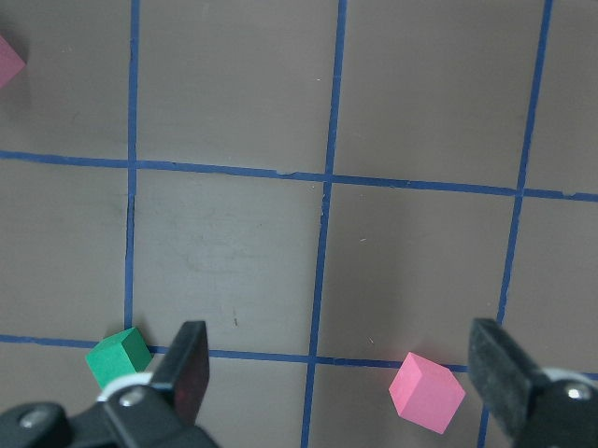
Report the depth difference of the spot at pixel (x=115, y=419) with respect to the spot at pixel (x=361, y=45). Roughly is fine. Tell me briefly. Looks like -42 cm.
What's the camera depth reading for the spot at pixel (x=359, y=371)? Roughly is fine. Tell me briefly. Maybe 57 cm.
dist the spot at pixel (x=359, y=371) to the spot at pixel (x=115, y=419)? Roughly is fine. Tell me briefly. About 52 cm, straight-line.
